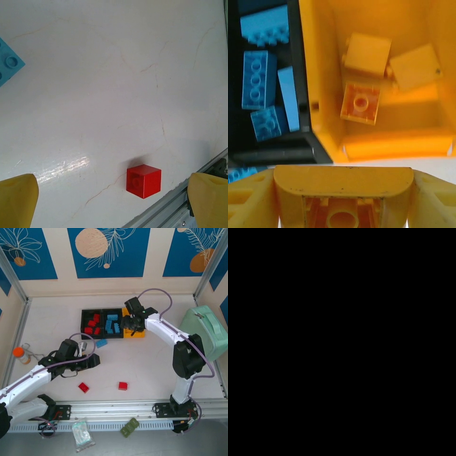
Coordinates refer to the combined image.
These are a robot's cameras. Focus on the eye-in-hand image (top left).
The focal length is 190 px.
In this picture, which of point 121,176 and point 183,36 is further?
point 183,36

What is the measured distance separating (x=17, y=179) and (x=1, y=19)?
0.456 feet

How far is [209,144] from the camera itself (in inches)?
17.72

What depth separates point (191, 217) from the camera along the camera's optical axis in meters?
0.41

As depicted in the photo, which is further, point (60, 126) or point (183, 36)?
point (183, 36)

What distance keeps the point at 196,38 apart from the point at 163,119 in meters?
0.20

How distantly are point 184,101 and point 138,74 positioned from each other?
0.14 m

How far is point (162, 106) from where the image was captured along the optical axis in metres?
0.31

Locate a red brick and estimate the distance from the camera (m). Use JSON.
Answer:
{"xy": [143, 180], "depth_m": 0.243}

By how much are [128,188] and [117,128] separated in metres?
0.09

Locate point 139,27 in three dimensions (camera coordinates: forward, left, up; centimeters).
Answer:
(26.6, -3.6, 12.3)

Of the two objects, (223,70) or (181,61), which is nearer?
(181,61)

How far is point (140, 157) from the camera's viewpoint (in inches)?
11.13

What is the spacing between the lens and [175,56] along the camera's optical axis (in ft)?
1.09

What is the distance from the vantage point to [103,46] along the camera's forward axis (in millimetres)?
226

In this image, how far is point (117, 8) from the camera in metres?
0.24

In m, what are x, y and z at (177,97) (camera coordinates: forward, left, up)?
(0.344, -0.117, 0.031)

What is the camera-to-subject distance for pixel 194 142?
397 millimetres
